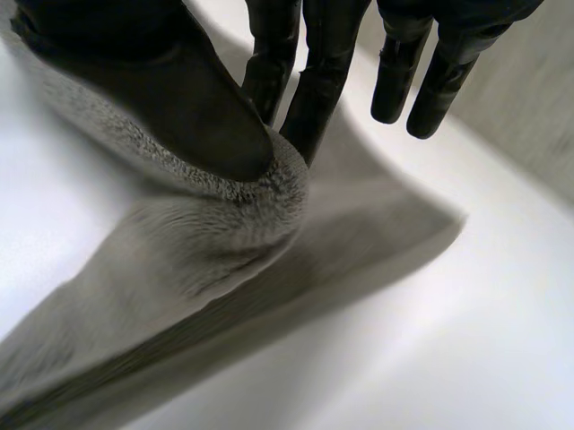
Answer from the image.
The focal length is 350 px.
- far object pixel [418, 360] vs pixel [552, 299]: pixel [552, 299]
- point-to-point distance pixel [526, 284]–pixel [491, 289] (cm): 6.4
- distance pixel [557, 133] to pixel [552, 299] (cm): 32.7
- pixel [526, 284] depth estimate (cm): 36.2
